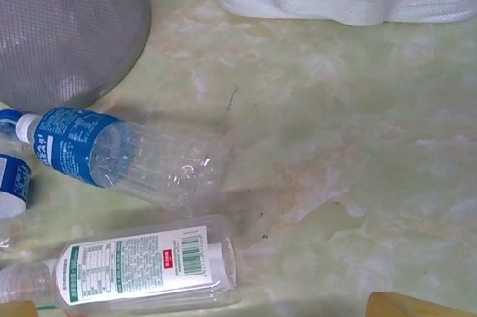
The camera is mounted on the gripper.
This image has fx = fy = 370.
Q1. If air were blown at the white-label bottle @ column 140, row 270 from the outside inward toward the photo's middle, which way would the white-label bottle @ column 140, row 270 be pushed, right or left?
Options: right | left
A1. right

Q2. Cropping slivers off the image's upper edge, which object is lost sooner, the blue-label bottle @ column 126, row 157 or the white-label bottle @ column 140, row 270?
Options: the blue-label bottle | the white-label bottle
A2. the blue-label bottle

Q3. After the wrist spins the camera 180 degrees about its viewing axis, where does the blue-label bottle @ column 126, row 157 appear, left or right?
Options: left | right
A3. right

